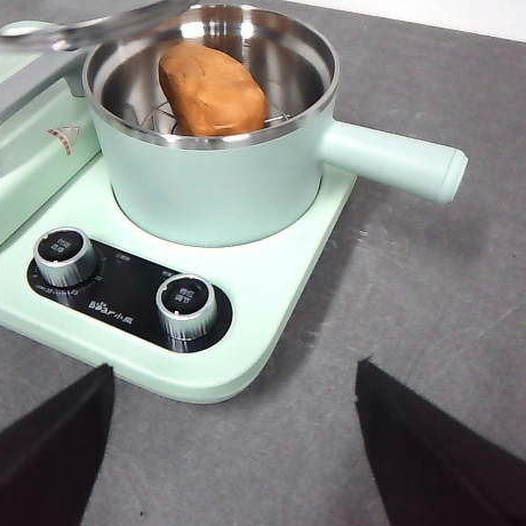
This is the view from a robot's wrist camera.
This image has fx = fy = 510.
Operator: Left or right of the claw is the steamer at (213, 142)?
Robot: The answer is left.
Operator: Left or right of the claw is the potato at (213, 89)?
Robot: The answer is left.
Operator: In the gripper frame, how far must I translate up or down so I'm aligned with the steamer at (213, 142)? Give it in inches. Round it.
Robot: Move 1 in up.
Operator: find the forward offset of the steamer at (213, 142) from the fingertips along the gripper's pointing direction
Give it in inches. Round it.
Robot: Close to 7 in.
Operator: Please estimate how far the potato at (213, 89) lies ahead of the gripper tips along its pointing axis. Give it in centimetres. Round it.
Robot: Around 22 cm forward.
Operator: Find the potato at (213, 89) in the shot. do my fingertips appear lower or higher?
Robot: The fingertips are lower in the shot.
